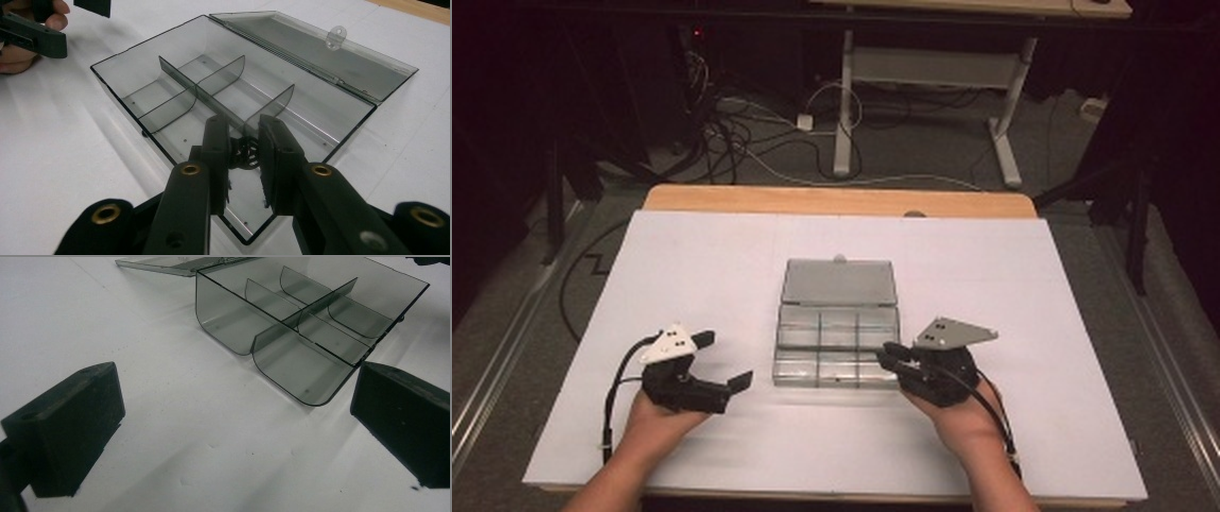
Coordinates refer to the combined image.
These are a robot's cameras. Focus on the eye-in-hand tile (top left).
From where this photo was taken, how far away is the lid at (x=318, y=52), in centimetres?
25.8 centimetres.
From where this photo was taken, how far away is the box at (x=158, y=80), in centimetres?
23.9 centimetres.
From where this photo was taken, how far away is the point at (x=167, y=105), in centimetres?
18.9 centimetres.
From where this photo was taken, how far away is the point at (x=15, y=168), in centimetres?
18.4 centimetres.
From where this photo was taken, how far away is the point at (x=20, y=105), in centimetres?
22.7 centimetres.
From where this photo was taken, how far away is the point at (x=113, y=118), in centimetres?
21.2 centimetres.
